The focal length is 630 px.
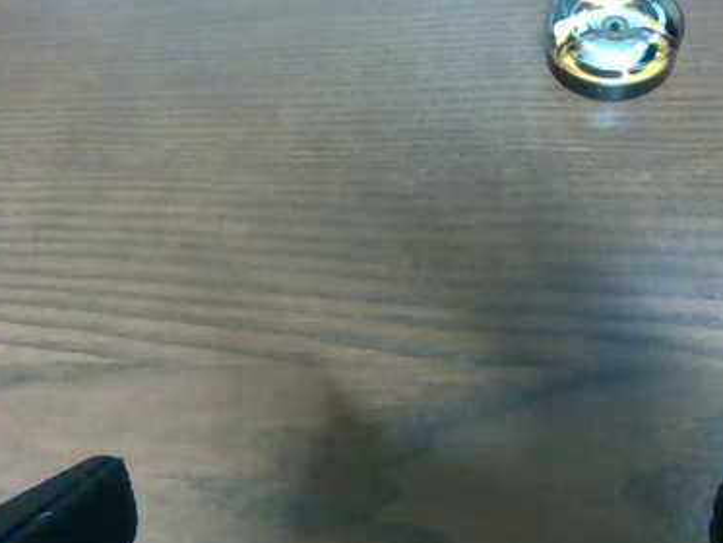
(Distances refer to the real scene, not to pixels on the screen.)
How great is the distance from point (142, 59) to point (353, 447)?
0.191 metres

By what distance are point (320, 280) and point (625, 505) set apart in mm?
111

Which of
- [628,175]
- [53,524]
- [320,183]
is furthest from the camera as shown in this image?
[320,183]

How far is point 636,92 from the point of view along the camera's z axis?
21.1 cm

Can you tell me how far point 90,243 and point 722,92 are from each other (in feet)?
0.749

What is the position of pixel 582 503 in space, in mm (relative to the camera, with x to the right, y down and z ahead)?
(57, 60, 159)

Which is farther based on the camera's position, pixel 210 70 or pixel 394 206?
pixel 210 70

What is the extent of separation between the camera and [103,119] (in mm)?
262

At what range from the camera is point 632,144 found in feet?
0.670

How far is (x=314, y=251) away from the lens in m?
0.211

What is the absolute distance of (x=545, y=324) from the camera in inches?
7.19

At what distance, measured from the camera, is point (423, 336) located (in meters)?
0.189

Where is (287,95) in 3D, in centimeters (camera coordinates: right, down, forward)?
(-2.8, -6.8, 24.7)

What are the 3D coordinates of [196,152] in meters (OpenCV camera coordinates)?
(-0.061, -0.045, 0.243)

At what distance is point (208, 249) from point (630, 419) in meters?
0.145

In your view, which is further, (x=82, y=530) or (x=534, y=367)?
(x=534, y=367)

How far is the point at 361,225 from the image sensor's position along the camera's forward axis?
21.2 centimetres

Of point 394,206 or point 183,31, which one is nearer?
point 394,206

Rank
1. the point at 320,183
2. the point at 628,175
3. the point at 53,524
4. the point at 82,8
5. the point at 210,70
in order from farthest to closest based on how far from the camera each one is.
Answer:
the point at 82,8 > the point at 210,70 > the point at 320,183 > the point at 628,175 > the point at 53,524

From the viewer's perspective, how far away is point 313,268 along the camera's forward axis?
20.8 cm

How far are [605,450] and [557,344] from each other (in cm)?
3.2

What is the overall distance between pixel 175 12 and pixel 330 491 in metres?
0.218

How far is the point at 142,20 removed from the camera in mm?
286
